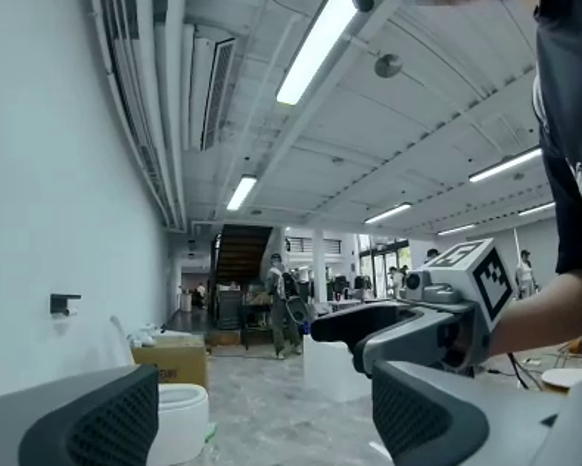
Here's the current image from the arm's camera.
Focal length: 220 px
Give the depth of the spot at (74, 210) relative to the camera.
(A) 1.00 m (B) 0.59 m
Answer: (A)
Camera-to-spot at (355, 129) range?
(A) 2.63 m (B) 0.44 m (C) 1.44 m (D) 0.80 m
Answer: (A)
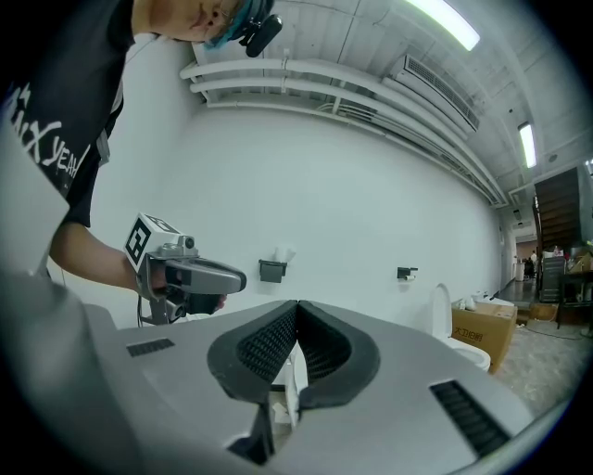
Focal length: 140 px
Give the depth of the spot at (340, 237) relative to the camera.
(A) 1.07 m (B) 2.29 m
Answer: (A)
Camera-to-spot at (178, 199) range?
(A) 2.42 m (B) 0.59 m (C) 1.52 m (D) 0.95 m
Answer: (D)
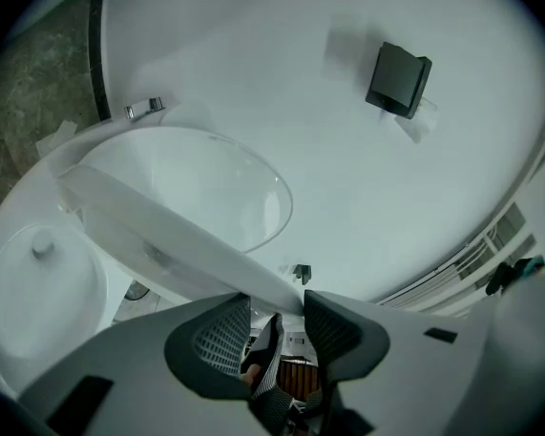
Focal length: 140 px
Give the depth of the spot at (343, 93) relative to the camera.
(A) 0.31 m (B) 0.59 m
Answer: (A)
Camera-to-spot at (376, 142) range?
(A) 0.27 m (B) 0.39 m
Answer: (B)
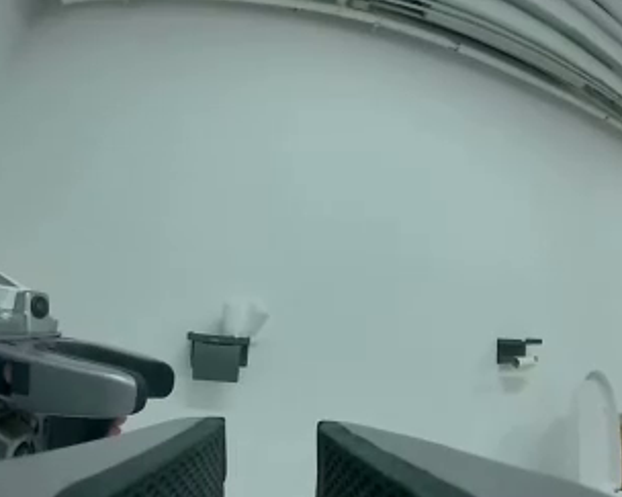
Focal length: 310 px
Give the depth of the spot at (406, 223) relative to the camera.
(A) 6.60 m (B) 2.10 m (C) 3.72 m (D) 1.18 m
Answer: (D)
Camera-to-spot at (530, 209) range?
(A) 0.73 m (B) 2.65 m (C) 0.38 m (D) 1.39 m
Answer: (D)
